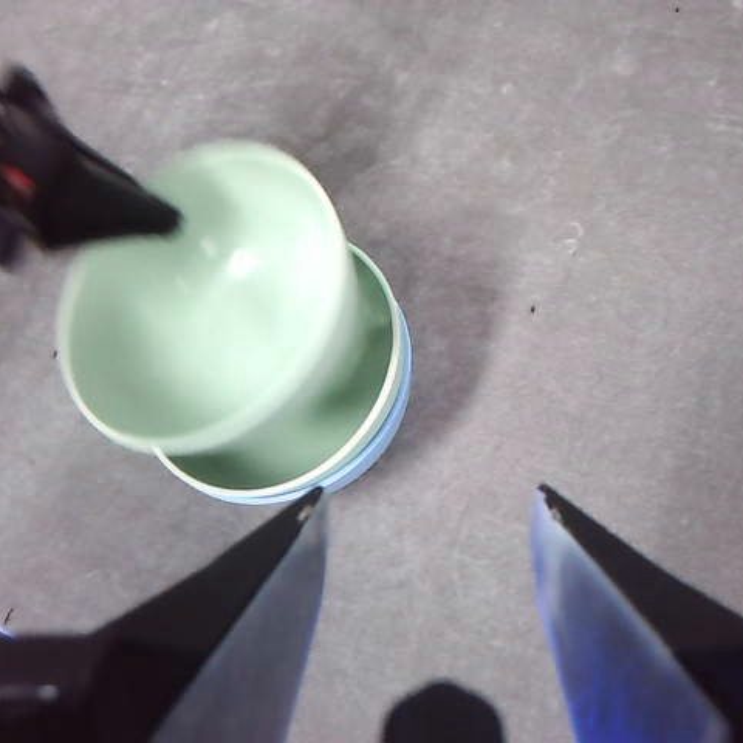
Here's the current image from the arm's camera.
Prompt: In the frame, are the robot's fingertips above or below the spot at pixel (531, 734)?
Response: above

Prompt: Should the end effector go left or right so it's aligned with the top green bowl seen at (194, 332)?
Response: left

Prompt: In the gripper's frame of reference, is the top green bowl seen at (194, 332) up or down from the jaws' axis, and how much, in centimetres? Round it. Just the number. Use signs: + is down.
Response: 4

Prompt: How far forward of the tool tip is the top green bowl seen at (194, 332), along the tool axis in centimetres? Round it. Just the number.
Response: 21

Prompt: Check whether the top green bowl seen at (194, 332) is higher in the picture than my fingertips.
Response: yes

